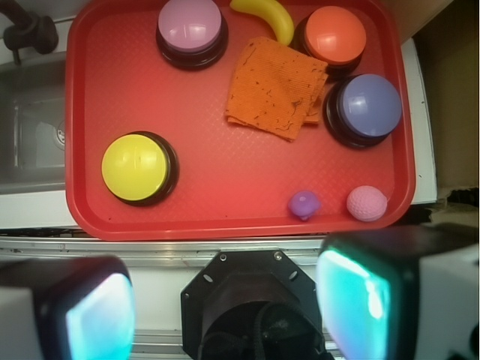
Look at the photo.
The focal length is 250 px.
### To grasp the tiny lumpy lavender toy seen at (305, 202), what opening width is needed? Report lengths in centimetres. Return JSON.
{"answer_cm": 3.0}

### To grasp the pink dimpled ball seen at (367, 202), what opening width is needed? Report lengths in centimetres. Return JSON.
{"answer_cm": 4.0}

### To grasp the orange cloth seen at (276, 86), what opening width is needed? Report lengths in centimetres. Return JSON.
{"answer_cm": 9.8}

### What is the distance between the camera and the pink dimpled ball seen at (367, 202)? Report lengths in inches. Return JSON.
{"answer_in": 10.2}

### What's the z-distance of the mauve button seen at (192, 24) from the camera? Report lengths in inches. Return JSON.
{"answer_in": 10.5}

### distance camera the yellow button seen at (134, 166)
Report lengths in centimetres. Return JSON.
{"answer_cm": 25.8}

